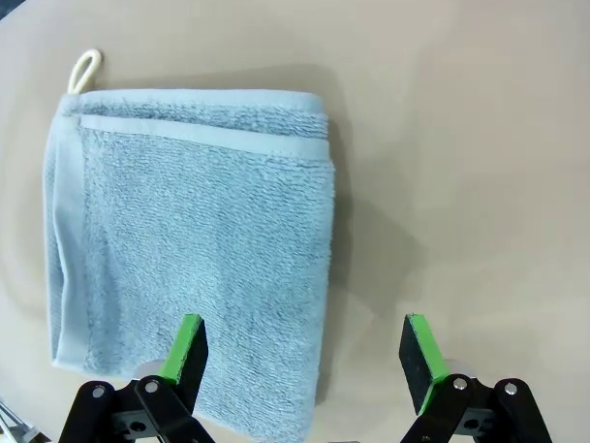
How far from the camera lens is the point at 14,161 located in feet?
0.748

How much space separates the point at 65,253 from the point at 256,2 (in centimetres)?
16.8

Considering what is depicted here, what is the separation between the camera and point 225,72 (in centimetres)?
15.4

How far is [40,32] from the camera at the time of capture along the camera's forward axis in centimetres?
18.4

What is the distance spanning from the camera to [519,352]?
146 millimetres

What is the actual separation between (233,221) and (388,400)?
13.3cm

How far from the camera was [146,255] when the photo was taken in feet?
0.583

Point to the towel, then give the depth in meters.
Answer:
(192, 249), 0.166 meters

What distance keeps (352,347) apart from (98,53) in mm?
224

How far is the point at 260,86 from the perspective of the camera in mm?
151

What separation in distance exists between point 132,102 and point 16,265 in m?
0.248

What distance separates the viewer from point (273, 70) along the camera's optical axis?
14.7cm

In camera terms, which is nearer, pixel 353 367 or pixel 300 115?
pixel 300 115

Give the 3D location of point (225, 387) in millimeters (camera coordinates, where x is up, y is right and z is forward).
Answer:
(-88, -37, 171)

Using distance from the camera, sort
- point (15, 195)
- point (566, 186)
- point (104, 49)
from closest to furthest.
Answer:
point (566, 186), point (104, 49), point (15, 195)

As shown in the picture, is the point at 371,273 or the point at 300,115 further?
the point at 371,273

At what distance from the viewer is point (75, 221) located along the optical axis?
0.178 m

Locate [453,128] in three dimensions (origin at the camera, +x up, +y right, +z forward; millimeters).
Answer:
(38, 65, 131)
